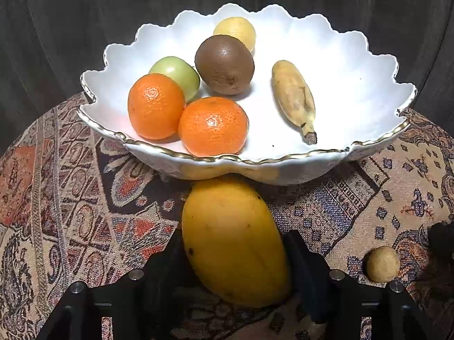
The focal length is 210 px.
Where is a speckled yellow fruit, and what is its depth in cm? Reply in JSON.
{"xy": [231, 237], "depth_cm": 9.4}
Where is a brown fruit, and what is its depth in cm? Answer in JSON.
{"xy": [224, 62], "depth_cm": 15.5}
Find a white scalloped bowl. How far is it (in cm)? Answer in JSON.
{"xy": [359, 98], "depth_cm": 16.7}
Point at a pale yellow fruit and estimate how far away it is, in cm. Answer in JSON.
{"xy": [239, 28], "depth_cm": 20.2}
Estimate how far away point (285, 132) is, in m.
0.17
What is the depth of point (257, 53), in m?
0.24
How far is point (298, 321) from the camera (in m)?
0.10
